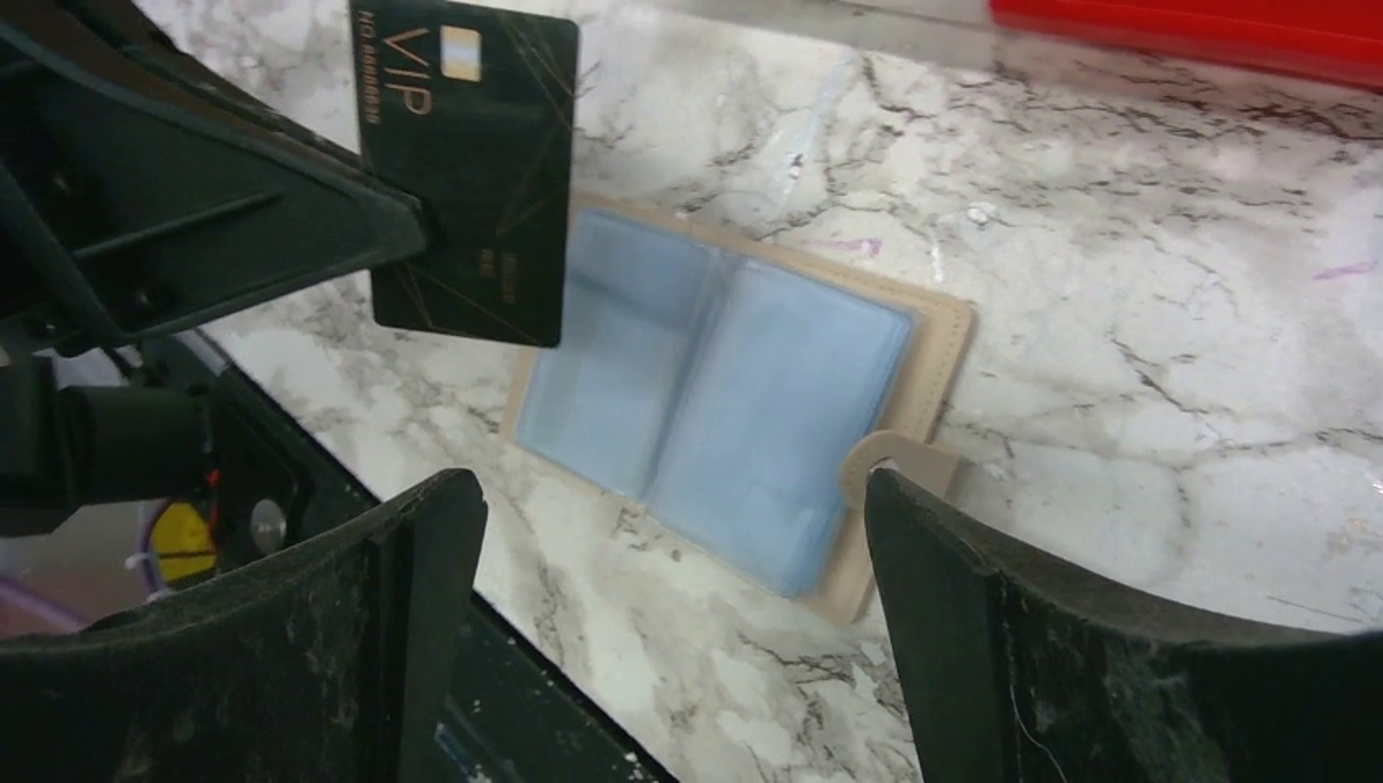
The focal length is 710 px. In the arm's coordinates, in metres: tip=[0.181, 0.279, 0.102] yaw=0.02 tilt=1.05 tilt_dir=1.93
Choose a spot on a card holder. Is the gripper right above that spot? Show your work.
Card holder: pixel (746, 351)
Spot straight below the gripper: (811, 474)
Error right in the picture: about -0.021 m
Error up in the picture: about 0.039 m
Picture right, in the arm's axes = (cos(yaw), sin(yaw)) = (cos(0.02), sin(0.02)) = (1.000, 0.020)
Picture up, in the arm's axes = (-sin(yaw), cos(yaw)) = (-0.020, 1.000)
Move = error right * picture right + error up * picture up = -0.021 * (1.000, 0.020) + 0.039 * (-0.020, 1.000) = (-0.022, 0.039) m
Goal = tip + move = (0.181, 0.279) + (-0.022, 0.039) = (0.159, 0.318) m
Length of the move = sqrt((-0.022)^2 + 0.039^2) = 0.045 m
Lined up (within 0.02 m)? 0.045 >= 0.02, so no
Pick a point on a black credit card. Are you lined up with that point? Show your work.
Black credit card: pixel (463, 66)
Spot straight below the gripper: (811, 474)
Error right in the picture: about -0.045 m
Error up in the picture: about 0.098 m
Picture right, in the arm's axes = (cos(yaw), sin(yaw)) = (cos(0.02), sin(0.02)) = (1.000, 0.020)
Picture up, in the arm's axes = (-sin(yaw), cos(yaw)) = (-0.020, 1.000)
Move = error right * picture right + error up * picture up = -0.045 * (1.000, 0.020) + 0.098 * (-0.020, 1.000) = (-0.047, 0.097) m
Goal = tip + move = (0.181, 0.279) + (-0.047, 0.097) = (0.134, 0.376) m
Length of the move = sqrt((-0.047)^2 + 0.097^2) = 0.108 m
Lined up (within 0.02 m)? 0.108 >= 0.02, so no
